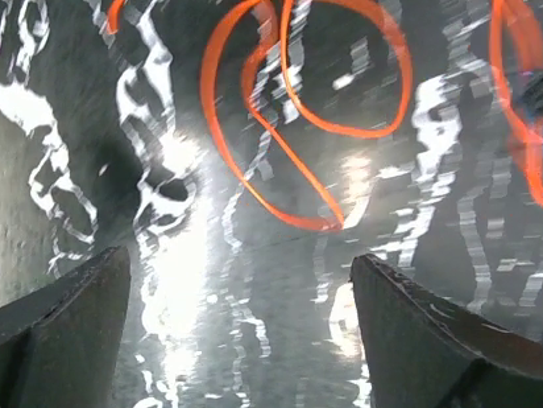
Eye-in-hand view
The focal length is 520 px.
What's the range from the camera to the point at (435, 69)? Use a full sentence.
The point at (435, 69) sits 0.291 metres from the camera.
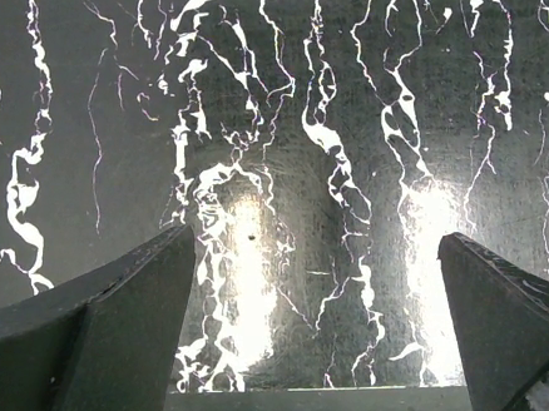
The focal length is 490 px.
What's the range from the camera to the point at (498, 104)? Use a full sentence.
The point at (498, 104) sits 0.318 metres from the camera.
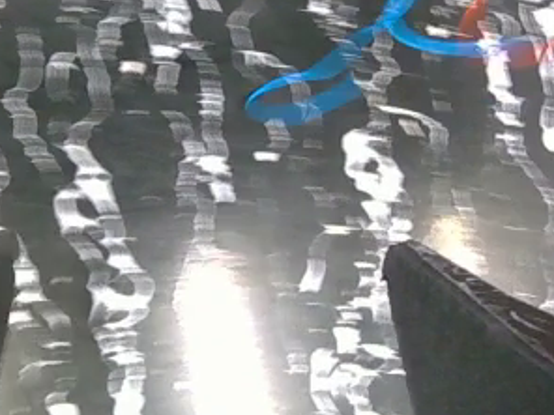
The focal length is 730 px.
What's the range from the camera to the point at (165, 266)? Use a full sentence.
The point at (165, 266) sits 0.392 metres from the camera.
